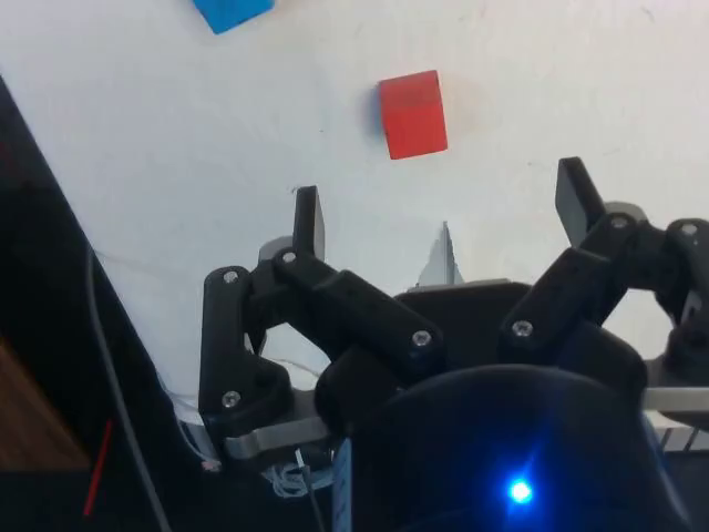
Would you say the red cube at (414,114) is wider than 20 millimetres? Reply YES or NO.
YES.
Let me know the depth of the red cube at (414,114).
539 millimetres.
